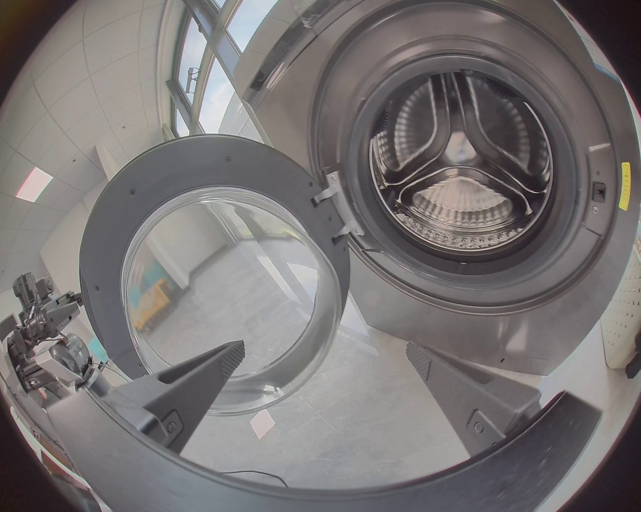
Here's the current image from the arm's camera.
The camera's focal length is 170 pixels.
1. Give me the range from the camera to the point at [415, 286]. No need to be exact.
Approximately 31 cm.
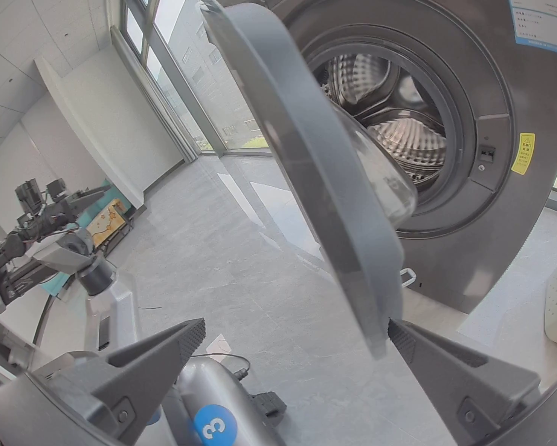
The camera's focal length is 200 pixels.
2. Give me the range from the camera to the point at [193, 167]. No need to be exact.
Approximately 289 cm.
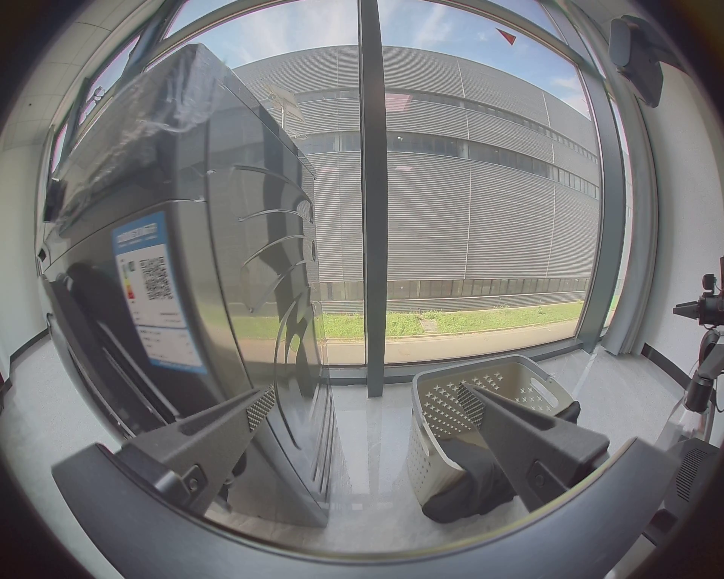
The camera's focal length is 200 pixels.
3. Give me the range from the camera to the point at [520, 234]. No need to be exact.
Approximately 55 cm.
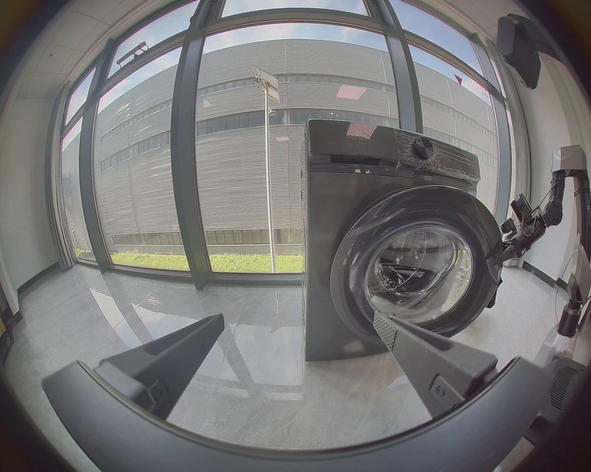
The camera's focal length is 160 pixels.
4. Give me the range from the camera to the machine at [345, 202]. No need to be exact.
Approximately 35 cm.
